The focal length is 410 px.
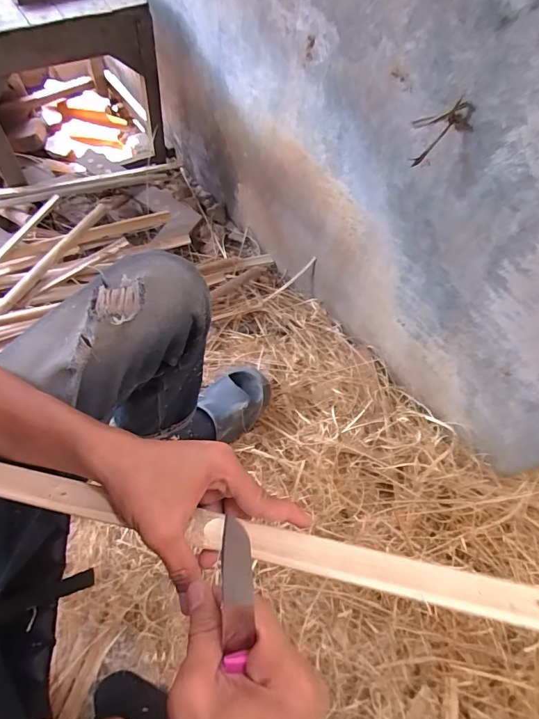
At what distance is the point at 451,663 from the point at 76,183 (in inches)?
52.16

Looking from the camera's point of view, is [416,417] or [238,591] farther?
[416,417]

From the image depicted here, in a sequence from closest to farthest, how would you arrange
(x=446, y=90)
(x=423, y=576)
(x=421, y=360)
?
1. (x=423, y=576)
2. (x=446, y=90)
3. (x=421, y=360)

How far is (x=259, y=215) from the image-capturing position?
1.026 m

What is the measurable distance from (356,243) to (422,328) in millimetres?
203

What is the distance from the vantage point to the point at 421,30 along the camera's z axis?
488 mm

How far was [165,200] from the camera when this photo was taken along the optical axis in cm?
111.0

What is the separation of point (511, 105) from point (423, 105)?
4.66 inches

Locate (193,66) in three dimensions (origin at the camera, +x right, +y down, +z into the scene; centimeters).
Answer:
(-17.3, -66.4, 91.9)

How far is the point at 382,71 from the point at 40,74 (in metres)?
1.250

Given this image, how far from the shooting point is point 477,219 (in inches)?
22.00

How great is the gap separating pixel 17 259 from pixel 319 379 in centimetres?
76.6

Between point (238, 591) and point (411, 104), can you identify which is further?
point (411, 104)

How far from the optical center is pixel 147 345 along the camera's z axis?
0.415 metres

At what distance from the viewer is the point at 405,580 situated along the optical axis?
0.285 metres

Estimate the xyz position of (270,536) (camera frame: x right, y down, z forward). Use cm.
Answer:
(0.0, 13.3, 30.5)

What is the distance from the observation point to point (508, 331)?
0.611 meters

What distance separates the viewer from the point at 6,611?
0.450 metres

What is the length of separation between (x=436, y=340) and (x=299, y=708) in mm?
643

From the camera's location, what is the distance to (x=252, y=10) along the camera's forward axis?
0.697 metres

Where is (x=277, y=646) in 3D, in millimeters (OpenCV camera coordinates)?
(4, 159, 226)

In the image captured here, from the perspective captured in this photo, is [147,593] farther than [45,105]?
No

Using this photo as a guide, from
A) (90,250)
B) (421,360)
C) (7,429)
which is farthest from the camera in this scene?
(90,250)
